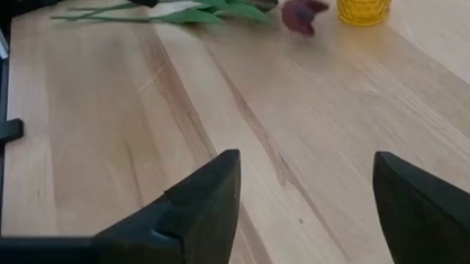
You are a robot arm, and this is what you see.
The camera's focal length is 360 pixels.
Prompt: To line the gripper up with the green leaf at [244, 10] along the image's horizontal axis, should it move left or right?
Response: Left

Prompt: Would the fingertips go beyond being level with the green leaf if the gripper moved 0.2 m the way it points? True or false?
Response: False

